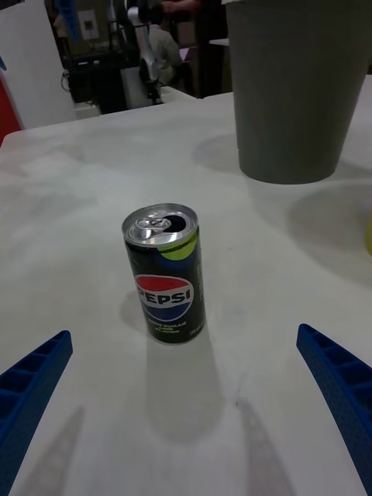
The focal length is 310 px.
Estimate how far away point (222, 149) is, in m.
0.590
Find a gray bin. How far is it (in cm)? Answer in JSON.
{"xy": [296, 85], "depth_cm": 36.5}
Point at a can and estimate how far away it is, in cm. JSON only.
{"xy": [163, 250], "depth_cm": 19.0}
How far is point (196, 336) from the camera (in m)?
0.251
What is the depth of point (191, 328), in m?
0.240
